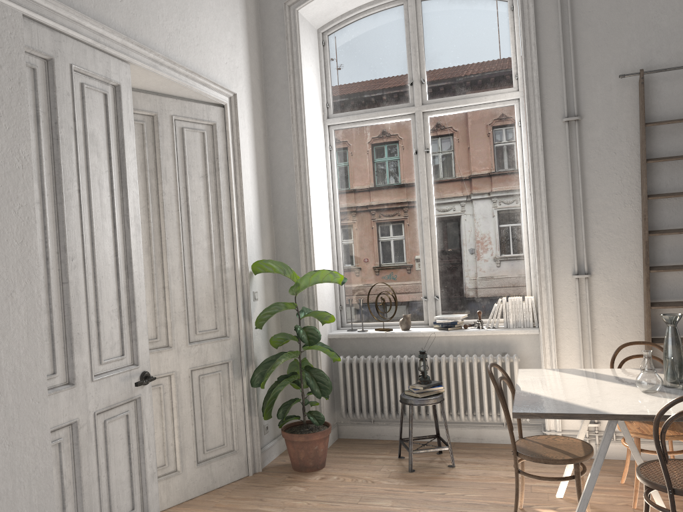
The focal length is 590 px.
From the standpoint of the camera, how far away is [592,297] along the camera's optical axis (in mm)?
4365

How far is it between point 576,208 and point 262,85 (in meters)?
2.78

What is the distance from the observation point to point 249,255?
15.4ft

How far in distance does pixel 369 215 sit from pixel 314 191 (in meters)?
0.60

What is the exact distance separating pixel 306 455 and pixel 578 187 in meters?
2.85

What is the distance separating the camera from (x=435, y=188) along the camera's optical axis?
17.1ft

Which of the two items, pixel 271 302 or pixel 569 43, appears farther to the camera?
pixel 271 302

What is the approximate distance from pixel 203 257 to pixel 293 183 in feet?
3.87

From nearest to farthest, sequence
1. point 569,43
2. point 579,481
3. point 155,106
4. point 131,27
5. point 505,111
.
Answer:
1. point 579,481
2. point 131,27
3. point 155,106
4. point 569,43
5. point 505,111

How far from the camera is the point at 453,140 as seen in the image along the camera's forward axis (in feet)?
16.9

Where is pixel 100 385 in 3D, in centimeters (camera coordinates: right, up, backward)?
(-125, -65, -306)

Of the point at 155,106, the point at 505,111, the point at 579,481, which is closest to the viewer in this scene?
the point at 579,481

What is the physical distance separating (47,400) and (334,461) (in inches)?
101

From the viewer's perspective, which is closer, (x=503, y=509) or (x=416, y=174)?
(x=503, y=509)

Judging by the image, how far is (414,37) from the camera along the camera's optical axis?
17.1ft

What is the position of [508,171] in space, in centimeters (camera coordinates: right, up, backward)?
(142, 76, -502)

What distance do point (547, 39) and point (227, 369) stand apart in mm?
3435

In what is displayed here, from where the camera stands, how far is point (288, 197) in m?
5.11

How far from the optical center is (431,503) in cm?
378

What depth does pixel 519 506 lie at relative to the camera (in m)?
3.62

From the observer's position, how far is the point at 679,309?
419 centimetres

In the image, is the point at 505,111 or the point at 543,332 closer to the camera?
the point at 543,332

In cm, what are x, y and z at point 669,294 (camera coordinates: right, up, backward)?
(233, -24, -421)
